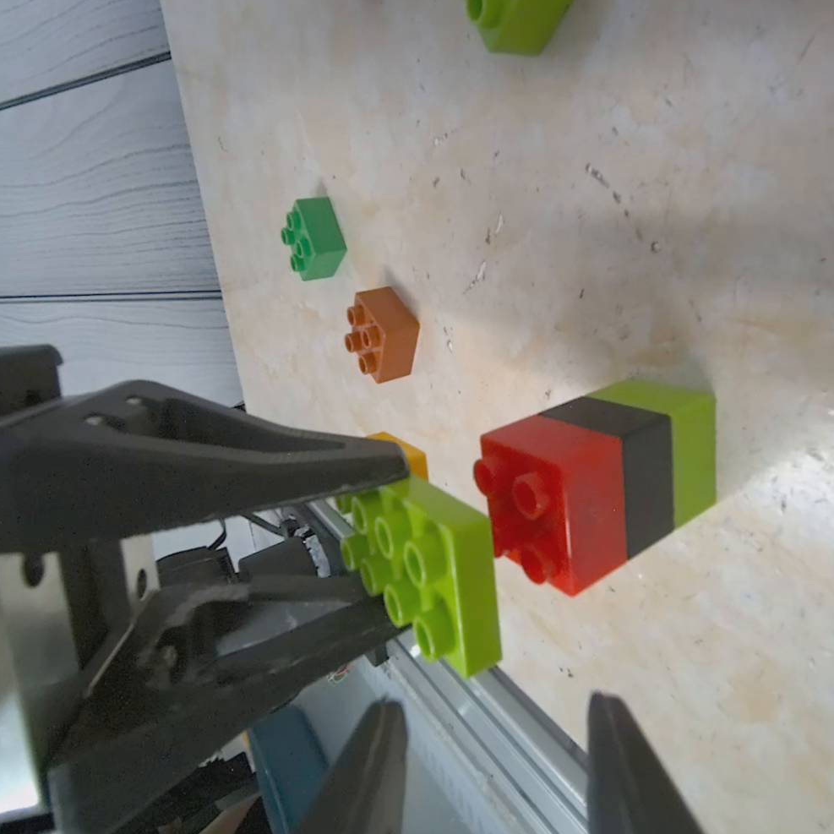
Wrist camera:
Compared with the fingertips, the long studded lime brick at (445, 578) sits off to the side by 12 mm left.
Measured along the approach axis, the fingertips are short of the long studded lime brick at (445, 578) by 24 mm.
